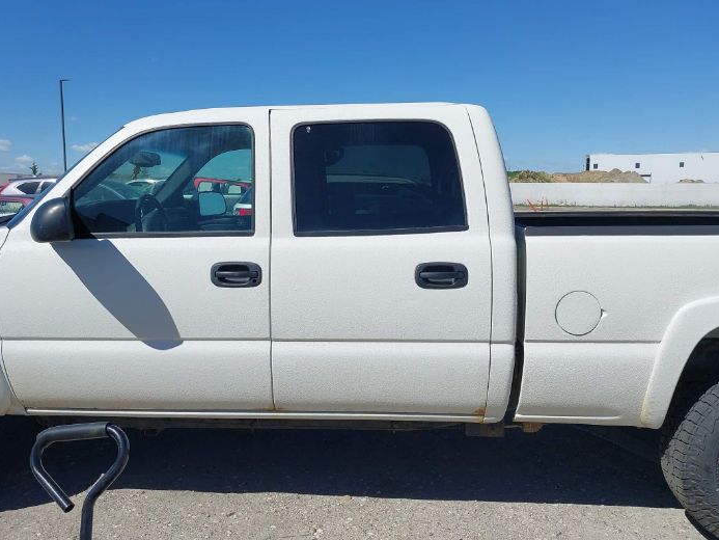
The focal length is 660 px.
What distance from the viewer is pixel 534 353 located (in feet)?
9.94

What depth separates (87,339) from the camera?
123 inches

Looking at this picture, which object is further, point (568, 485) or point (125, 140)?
point (568, 485)

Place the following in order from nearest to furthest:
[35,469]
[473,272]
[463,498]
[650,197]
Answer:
[35,469], [473,272], [463,498], [650,197]

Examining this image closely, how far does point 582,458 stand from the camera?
421 centimetres

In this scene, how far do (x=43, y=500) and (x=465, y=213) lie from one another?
2.72 meters

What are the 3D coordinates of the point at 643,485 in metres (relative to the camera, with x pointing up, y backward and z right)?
(-1.24, -3.87, 1.64)

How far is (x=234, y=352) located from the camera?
10.1 ft

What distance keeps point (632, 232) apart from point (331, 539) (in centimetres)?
202

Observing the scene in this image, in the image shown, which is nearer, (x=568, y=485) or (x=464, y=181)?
(x=464, y=181)

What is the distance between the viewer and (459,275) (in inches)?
118

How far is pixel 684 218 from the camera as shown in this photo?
178 inches

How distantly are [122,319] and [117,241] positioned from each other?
369 millimetres

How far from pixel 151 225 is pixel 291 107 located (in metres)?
0.90

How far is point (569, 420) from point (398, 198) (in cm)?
132

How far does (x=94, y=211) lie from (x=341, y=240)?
4.03 feet

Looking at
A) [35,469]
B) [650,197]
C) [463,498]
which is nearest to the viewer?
[35,469]

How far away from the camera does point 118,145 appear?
10.6ft

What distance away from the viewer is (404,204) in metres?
3.20

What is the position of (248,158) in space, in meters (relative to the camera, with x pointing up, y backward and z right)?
(0.55, -3.25, -0.54)

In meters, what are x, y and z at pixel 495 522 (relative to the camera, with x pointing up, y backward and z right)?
(-1.29, -3.39, 0.69)

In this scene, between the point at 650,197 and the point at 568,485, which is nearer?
the point at 568,485

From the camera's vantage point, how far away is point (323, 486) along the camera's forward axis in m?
3.73
